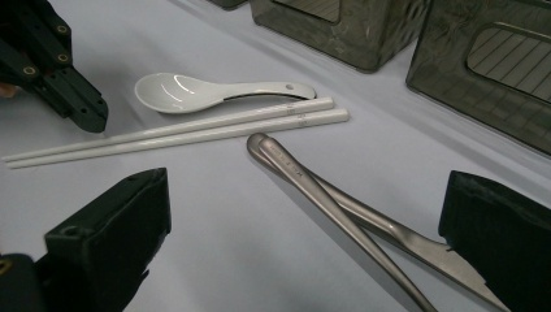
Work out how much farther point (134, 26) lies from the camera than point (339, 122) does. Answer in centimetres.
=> Estimated 12.3cm.
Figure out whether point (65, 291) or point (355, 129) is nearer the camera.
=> The nearer one is point (65, 291).
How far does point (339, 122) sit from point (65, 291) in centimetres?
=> About 17.6cm apart.
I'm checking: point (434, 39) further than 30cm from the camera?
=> nope
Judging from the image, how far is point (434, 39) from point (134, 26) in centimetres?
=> Estimated: 30.8cm.
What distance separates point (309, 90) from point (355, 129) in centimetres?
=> Best guess: 5.0cm.
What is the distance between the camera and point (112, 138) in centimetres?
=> Close to 21.3cm.
